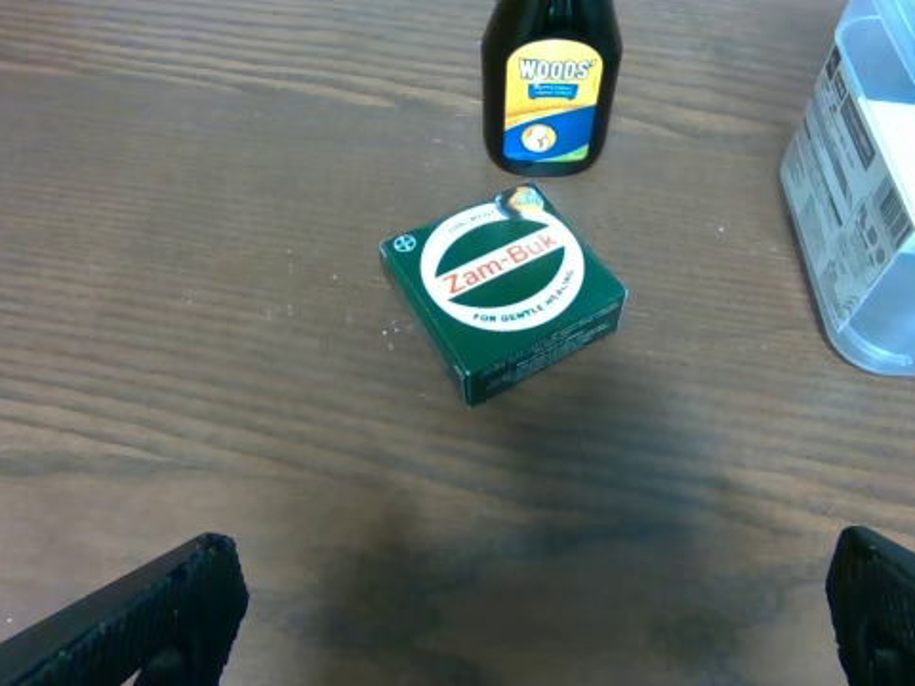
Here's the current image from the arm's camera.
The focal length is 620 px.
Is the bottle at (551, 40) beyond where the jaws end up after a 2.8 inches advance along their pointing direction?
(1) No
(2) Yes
2
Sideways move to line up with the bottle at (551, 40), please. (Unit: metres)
right 0.011 metres
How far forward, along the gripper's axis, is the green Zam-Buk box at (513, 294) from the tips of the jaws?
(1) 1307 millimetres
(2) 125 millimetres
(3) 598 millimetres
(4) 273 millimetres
2
